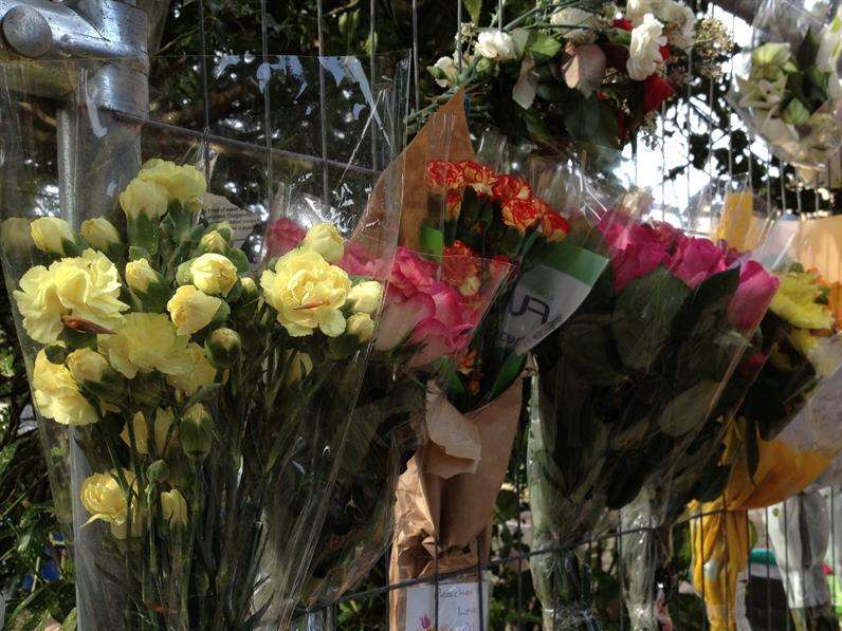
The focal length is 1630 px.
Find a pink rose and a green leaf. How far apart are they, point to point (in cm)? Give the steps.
Pink rose: pixel (751, 296), depth ≈ 145.0 cm
Green leaf: pixel (646, 316), depth ≈ 140.6 cm
Offset across the image ≈ 9.8 cm
Depth offset = 145.0 - 140.6 = 4.4 cm
Total distance = √(offset across the image² + depth offset²) = √(9.8² + 4.4²) = 10.7 cm
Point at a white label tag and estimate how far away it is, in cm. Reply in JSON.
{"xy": [444, 630], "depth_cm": 139.4}
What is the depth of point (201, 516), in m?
1.092
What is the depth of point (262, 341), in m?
1.072
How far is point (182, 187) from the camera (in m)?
1.081
